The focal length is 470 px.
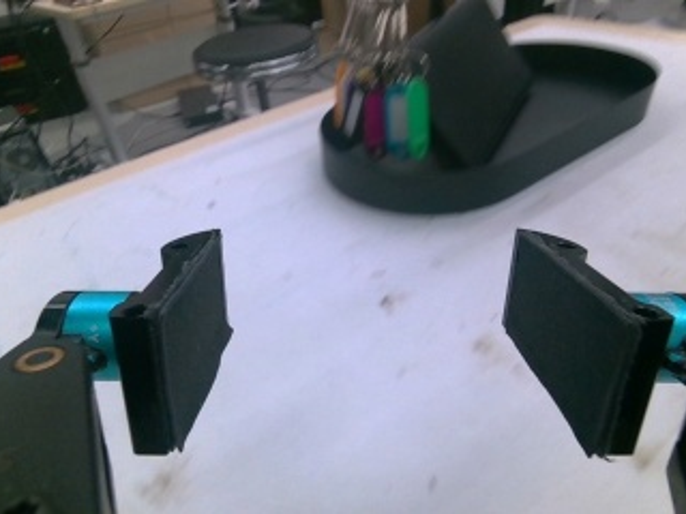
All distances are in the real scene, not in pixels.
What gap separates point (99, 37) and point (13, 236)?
1698mm

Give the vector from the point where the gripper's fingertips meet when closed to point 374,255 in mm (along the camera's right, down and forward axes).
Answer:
(12, -2, 154)

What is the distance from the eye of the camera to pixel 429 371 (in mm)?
201

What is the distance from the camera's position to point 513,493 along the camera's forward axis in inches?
6.28

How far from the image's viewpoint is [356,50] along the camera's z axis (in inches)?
11.81

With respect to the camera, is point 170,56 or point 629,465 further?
point 170,56

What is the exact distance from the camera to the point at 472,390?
0.19 metres

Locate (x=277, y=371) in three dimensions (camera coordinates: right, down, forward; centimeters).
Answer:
(-2.9, 5.1, 20.7)

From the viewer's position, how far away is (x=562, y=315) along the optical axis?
90 millimetres

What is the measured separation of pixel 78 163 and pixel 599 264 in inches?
77.77

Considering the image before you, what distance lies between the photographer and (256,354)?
0.22 meters

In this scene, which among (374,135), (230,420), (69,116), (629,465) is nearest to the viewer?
(629,465)

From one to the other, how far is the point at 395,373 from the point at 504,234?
4.60 inches

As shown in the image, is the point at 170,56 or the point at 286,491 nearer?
the point at 286,491

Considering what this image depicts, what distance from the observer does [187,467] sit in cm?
17.5

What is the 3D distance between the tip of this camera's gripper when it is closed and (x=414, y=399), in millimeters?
100

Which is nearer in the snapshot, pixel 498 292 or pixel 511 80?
pixel 498 292

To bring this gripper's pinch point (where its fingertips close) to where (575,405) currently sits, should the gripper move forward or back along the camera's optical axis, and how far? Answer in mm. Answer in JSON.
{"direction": "back", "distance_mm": 27}

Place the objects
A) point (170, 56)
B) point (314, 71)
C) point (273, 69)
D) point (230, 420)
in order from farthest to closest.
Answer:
point (314, 71) → point (170, 56) → point (273, 69) → point (230, 420)

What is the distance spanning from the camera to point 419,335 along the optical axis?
21.7 centimetres

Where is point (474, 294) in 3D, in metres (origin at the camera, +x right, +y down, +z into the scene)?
(0.066, 0.019, 0.235)

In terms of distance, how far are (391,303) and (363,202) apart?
0.09m

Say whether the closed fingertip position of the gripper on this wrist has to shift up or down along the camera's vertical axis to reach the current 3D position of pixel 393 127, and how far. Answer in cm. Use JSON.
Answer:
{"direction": "up", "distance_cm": 8.3}

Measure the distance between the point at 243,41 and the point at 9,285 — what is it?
40.36 inches

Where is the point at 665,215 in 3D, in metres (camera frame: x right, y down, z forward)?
(0.185, -0.024, 0.273)

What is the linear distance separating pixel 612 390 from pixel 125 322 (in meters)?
0.08

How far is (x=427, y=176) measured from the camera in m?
0.27
